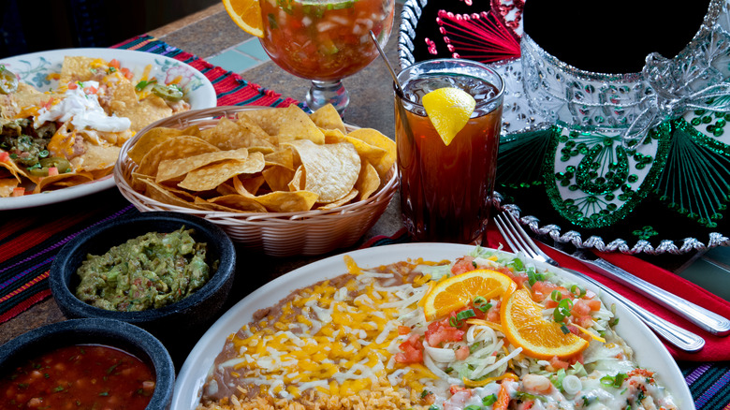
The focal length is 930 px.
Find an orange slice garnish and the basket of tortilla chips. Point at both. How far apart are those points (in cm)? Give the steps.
Orange slice garnish: pixel (465, 291), depth ≈ 65.8 cm
Basket of tortilla chips: pixel (263, 175), depth ≈ 75.2 cm
Offset across the image ≈ 17.4 cm
Depth offset = 75.2 - 65.8 = 9.4 cm
Total distance = √(offset across the image² + depth offset²) = √(17.4² + 9.4²) = 19.8 cm
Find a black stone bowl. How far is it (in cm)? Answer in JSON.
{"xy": [157, 316], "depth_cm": 62.7}
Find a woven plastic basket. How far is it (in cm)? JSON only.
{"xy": [266, 225], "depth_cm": 69.7}
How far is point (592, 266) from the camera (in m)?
0.722
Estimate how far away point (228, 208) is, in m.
0.720
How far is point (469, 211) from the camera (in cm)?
74.7
